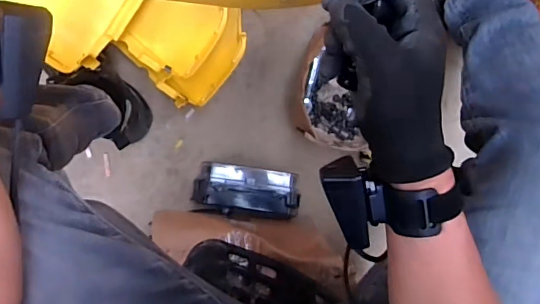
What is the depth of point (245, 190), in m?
0.77
